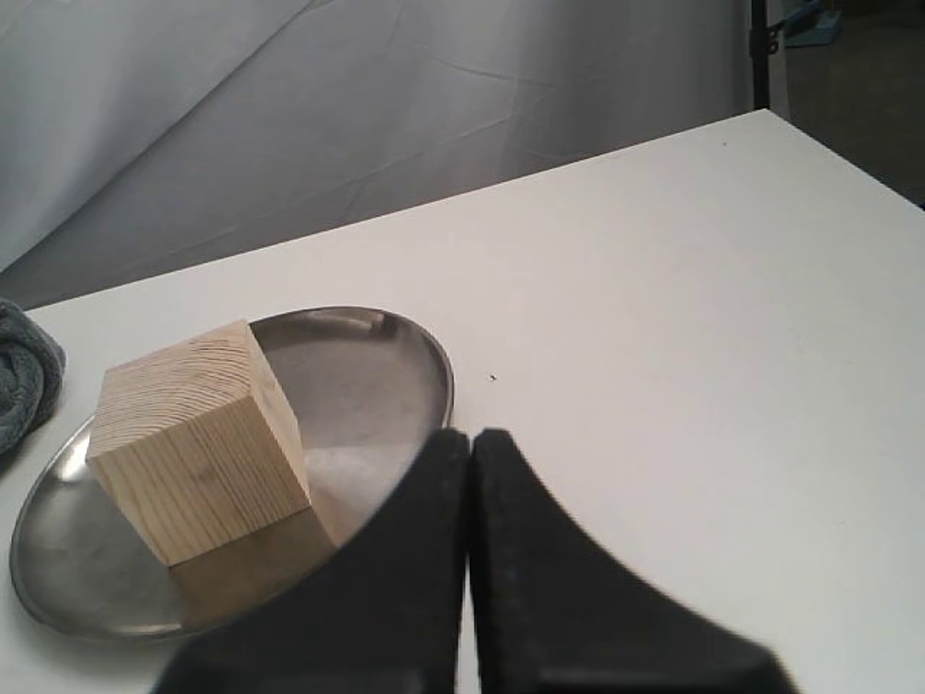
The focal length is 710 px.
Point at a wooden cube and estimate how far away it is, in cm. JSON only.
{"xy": [194, 454], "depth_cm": 34.8}
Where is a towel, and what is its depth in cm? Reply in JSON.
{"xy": [31, 354], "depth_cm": 51.7}
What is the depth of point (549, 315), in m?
0.477
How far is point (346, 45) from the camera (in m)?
0.988
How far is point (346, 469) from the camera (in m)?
0.402
